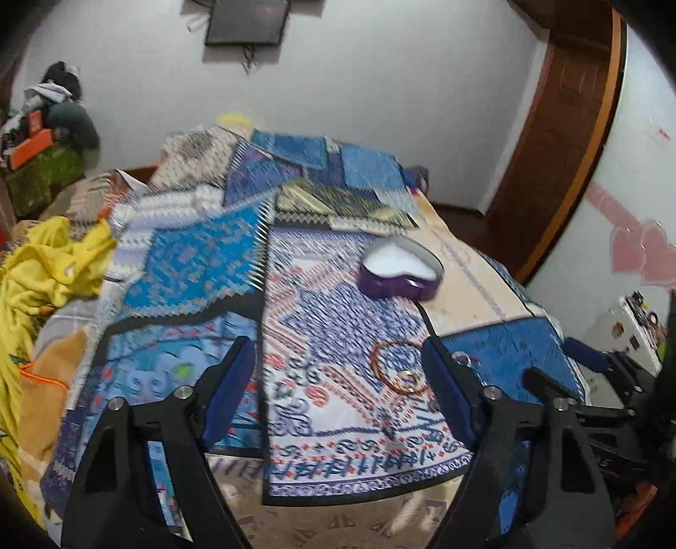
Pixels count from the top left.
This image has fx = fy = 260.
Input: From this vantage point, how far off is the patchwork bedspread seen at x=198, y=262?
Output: I'd estimate 11.8 inches.
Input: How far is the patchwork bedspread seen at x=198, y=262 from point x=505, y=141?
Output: I'd say 91.0 inches.
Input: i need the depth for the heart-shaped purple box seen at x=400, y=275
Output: That's 10.7 inches.
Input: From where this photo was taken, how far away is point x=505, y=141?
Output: It's 63.8 inches away.
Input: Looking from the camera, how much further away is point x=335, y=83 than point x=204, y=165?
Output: 26.0 inches, approximately.
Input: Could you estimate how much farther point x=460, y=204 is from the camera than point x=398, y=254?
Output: 66.3 inches.
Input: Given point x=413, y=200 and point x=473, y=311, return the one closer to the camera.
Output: Point x=473, y=311 is nearer the lens.
